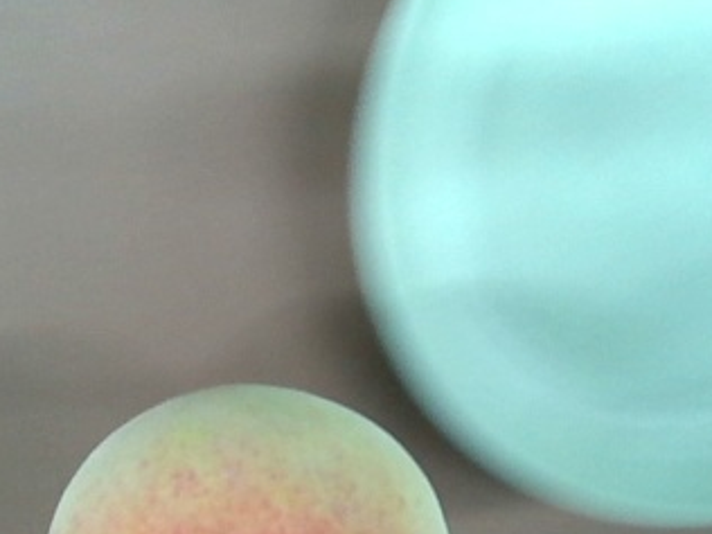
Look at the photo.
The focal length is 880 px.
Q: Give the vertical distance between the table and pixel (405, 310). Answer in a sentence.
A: Its height is 1.8 cm.
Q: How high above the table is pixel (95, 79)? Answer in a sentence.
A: Its height is 0.0 cm.
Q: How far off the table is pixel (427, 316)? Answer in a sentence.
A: It's 1.5 cm up.
